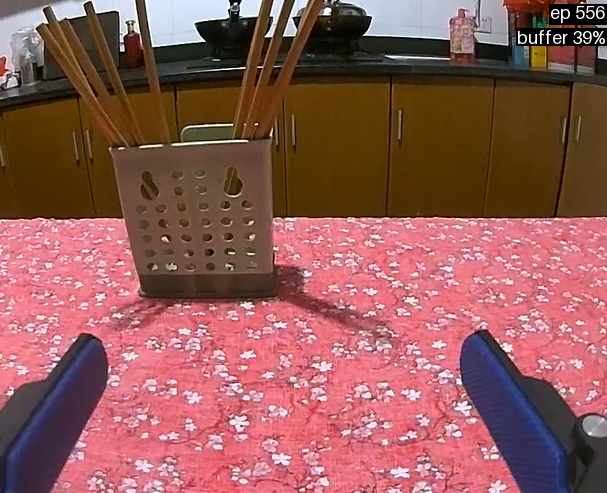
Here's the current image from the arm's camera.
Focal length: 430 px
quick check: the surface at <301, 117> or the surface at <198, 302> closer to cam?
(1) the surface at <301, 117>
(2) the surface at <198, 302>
2

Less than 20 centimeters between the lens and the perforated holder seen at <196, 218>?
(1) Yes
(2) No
2

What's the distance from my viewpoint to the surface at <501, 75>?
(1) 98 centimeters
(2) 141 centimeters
2

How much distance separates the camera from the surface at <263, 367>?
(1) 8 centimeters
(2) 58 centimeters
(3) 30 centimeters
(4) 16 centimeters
3

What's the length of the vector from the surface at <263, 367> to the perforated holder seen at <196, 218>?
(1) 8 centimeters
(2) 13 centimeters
2

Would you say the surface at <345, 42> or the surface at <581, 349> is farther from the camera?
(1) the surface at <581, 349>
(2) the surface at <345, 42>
2

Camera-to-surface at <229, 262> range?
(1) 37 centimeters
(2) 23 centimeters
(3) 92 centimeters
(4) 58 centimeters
1

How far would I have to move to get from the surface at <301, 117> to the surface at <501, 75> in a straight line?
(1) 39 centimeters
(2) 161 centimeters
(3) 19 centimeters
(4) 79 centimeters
4

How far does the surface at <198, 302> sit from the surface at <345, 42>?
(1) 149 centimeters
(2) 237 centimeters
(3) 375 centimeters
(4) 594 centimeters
1

